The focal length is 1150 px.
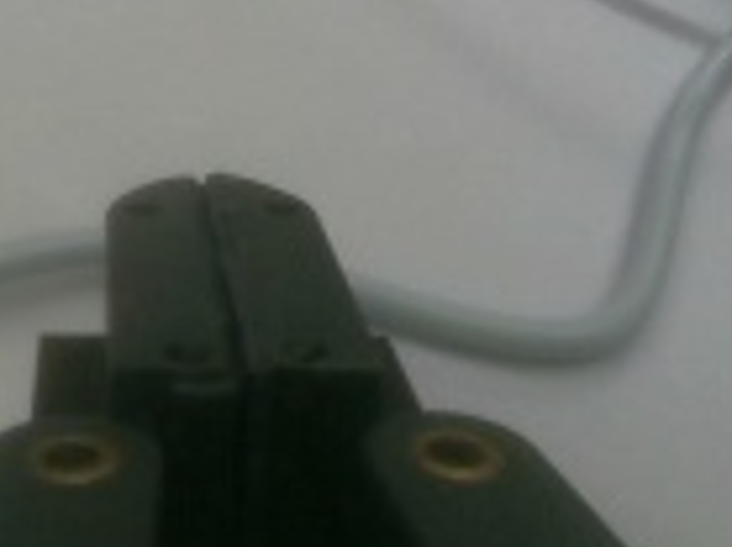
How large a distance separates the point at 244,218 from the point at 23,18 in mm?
160

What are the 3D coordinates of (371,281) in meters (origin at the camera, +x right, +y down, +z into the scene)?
(0.000, 0.001, 0.222)

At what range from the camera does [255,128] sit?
0.789 feet

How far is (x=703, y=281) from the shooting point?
241 millimetres

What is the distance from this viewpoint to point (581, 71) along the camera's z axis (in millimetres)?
269

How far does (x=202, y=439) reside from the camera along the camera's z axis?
81 millimetres

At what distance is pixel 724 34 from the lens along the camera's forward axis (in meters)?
0.285

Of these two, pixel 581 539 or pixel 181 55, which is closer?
pixel 581 539

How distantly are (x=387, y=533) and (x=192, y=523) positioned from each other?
1.7 centimetres

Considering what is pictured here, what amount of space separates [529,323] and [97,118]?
0.308ft

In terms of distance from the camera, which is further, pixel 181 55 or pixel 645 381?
pixel 181 55

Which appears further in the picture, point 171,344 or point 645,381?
point 645,381

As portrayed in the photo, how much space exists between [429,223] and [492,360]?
3.1cm

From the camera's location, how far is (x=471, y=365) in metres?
0.219

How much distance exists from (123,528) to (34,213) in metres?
0.161

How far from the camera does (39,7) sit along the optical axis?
24.8 centimetres

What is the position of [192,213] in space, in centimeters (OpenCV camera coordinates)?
(-1.7, -0.6, 11.1)

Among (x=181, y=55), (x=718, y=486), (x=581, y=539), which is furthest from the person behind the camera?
(x=181, y=55)

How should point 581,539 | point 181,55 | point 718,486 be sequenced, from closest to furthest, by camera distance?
1. point 581,539
2. point 718,486
3. point 181,55

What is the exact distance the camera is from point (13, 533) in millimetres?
63

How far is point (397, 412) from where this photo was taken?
0.084 meters

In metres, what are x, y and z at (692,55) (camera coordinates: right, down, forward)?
(0.071, -0.050, 0.279)

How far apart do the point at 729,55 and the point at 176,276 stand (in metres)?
0.210
